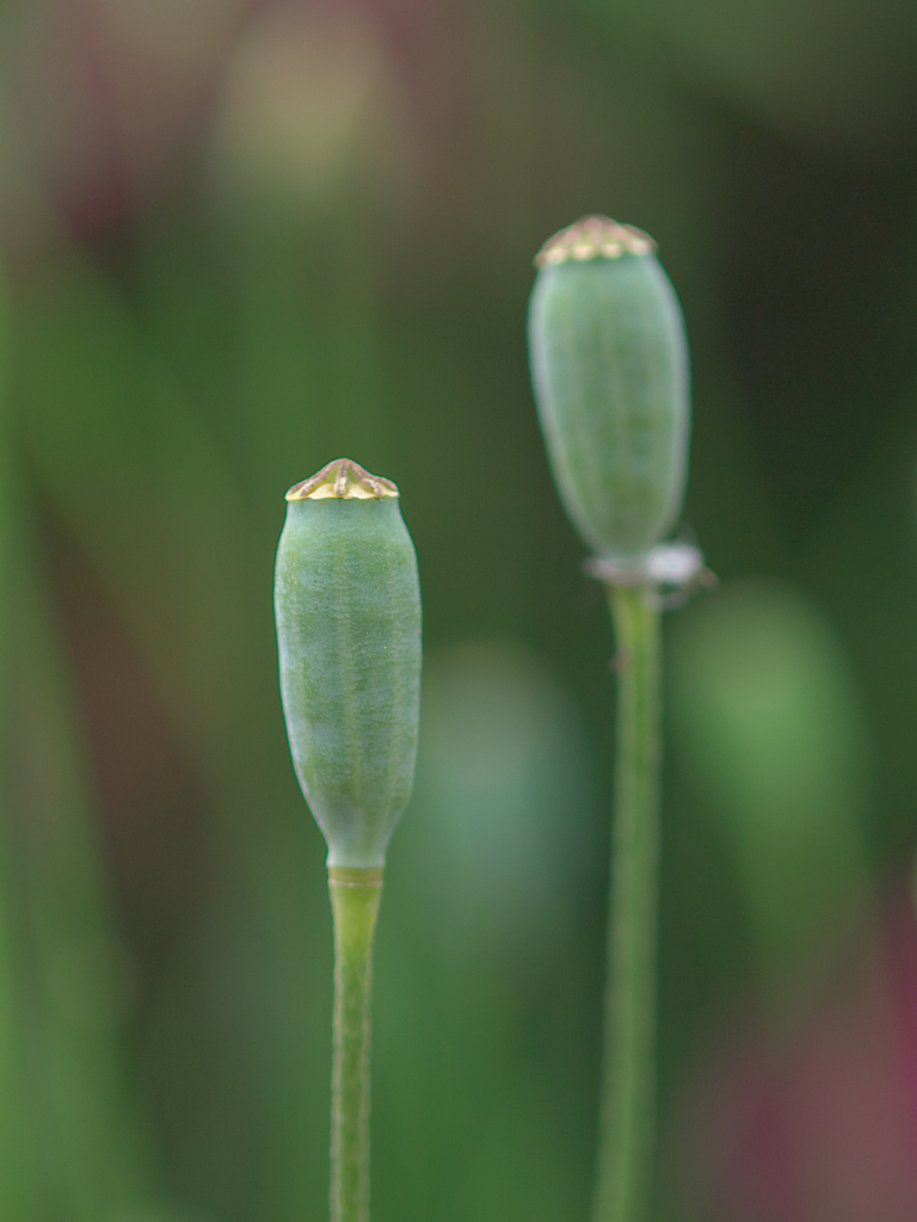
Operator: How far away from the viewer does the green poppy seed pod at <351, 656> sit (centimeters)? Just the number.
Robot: 10
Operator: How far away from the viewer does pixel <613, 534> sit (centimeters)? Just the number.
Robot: 12
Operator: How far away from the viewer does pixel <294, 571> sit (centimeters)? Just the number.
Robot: 10
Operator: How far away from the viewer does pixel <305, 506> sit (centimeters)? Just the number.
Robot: 10
